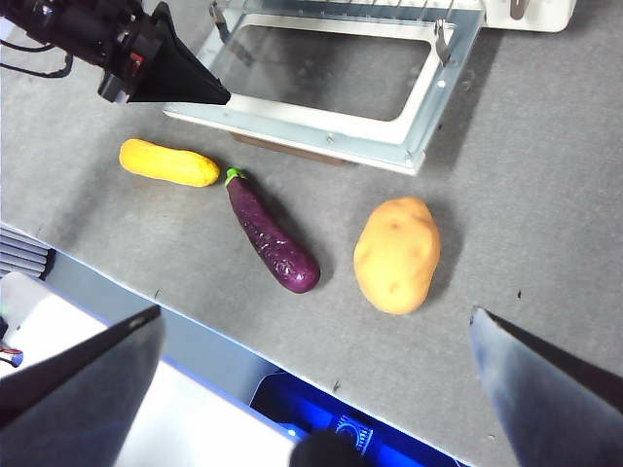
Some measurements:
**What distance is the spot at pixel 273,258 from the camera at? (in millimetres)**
381 millimetres

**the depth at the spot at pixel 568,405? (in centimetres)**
9.0 centimetres

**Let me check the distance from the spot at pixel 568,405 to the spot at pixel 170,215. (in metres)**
0.452 metres

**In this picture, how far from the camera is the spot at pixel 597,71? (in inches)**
14.4 inches

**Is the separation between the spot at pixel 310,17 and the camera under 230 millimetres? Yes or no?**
No

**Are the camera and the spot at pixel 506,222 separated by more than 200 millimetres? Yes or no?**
Yes

